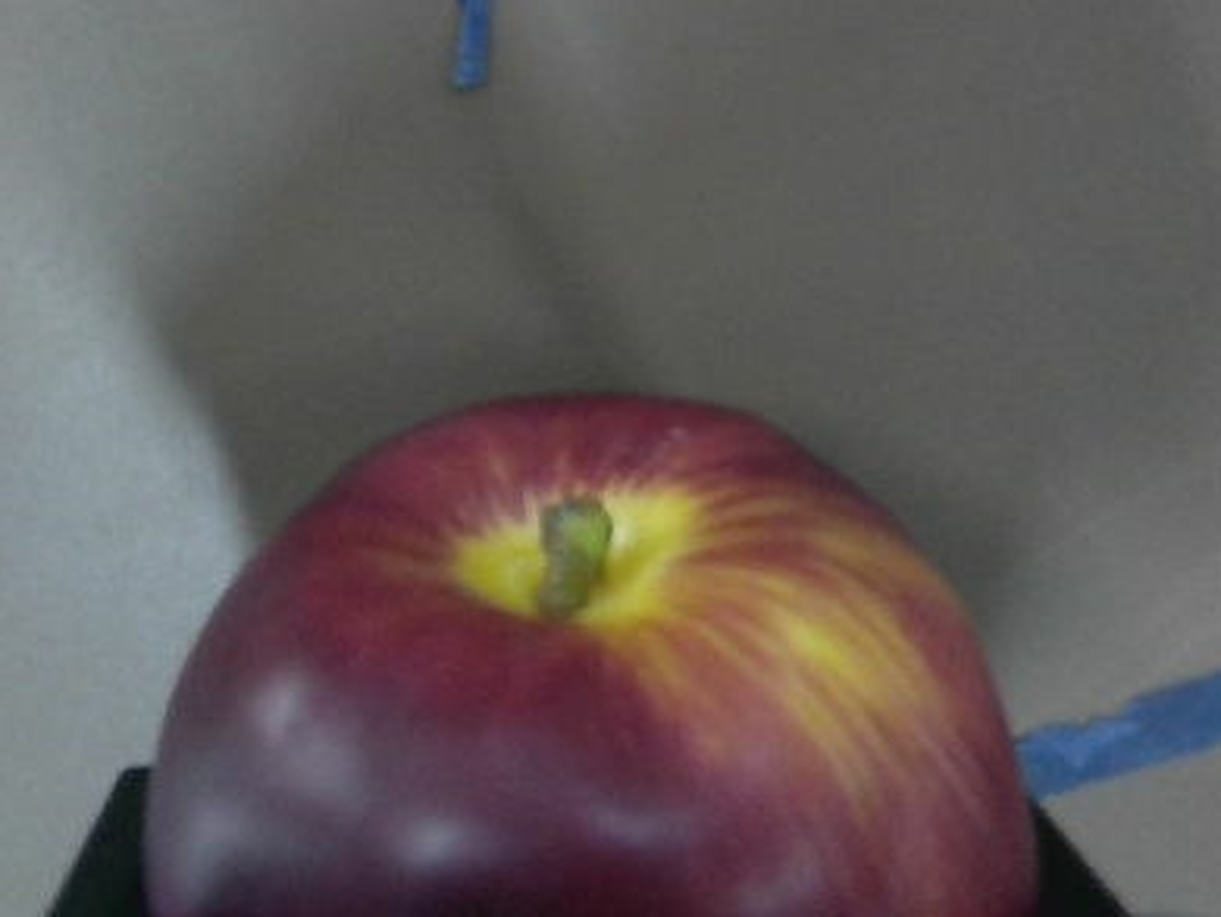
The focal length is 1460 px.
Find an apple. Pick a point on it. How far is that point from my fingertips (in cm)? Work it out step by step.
Where the fingertips would meet: at (552, 819), depth ≈ 16.0 cm
Apple: at (596, 730), depth ≈ 11.0 cm
Ahead = object depth - fingertip depth = 11.0 - 16.0 = -5.0 cm
Right of the fingertips ≈ -0.1 cm
Down from the fingertips ≈ -2.5 cm
Distance = √(ahead² + right² + down²) = √((-5.0)² + (-0.1)² + (-2.5)²) = 5.6 cm
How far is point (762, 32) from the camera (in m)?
0.14
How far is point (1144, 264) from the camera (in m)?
0.15
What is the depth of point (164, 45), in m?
0.15
